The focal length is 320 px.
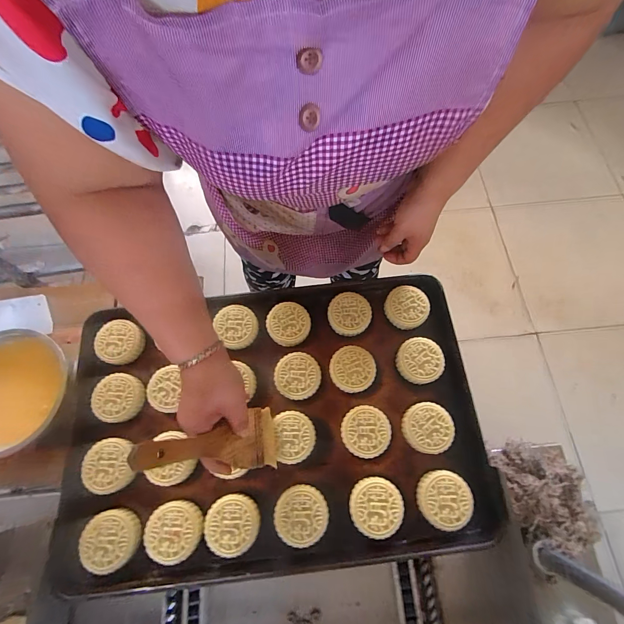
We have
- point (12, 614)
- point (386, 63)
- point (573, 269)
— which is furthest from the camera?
point (573, 269)

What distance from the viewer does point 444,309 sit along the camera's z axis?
0.533 m

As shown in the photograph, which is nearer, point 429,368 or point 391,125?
point 391,125

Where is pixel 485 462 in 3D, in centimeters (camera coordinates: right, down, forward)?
(24.9, 21.5, 45.8)

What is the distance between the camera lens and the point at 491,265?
1.340 meters

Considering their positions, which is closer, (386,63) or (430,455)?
(386,63)

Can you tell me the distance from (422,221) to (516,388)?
1.153 metres

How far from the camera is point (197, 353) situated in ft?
1.185

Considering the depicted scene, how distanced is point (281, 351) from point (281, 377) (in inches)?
2.12

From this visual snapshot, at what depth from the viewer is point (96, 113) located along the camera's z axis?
0.673ft

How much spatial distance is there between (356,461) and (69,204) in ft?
1.555

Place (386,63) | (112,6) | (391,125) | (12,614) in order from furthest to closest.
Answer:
(12,614) → (391,125) → (386,63) → (112,6)

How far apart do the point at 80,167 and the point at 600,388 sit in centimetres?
158.7

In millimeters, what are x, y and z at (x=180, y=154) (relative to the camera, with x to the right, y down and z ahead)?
(-111, -133, 277)

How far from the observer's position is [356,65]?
19.9 centimetres

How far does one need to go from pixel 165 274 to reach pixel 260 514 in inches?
13.79

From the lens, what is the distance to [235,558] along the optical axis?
1.412ft

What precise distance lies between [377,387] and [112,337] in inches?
17.09

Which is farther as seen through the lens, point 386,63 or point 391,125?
point 391,125

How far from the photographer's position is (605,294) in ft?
4.449

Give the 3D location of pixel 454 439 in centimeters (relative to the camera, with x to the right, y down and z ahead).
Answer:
(20.9, 18.7, 47.0)

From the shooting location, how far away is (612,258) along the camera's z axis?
144.3cm

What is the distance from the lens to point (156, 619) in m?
0.447
